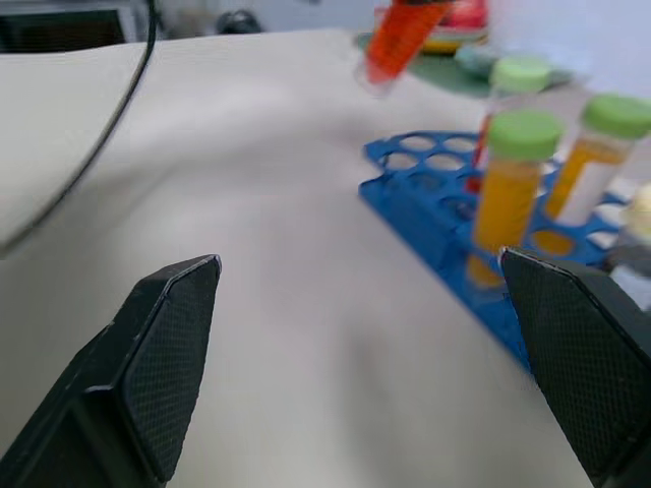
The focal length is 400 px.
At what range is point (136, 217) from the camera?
305 mm

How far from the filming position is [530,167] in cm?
19.6

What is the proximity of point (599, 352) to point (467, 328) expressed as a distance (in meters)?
0.182

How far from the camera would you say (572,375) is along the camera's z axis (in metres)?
0.071

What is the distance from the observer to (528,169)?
0.197m

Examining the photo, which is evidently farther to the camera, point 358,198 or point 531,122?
point 358,198

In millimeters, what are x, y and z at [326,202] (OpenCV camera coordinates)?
(5, -33, 333)

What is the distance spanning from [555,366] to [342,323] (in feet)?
0.544

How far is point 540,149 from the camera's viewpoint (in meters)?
0.188

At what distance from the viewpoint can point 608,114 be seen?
0.211 metres

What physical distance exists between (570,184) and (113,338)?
0.265 metres

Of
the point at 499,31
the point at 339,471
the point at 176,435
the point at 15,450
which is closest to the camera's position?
the point at 15,450

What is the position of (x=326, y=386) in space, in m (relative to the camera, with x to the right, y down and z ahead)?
(0.003, 0.073, 0.204)

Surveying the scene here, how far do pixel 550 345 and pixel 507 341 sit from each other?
0.542 feet

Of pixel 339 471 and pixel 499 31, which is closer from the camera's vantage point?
pixel 339 471

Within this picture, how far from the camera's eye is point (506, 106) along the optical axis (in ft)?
0.874

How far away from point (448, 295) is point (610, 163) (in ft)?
0.392

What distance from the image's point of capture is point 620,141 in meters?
0.217

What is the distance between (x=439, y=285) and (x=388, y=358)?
0.071 metres

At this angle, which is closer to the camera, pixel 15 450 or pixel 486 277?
pixel 15 450

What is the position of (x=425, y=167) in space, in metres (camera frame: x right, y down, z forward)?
(0.078, -0.056, 0.298)

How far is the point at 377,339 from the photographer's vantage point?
0.752ft

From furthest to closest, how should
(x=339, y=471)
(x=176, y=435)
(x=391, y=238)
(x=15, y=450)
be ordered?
(x=391, y=238)
(x=339, y=471)
(x=176, y=435)
(x=15, y=450)
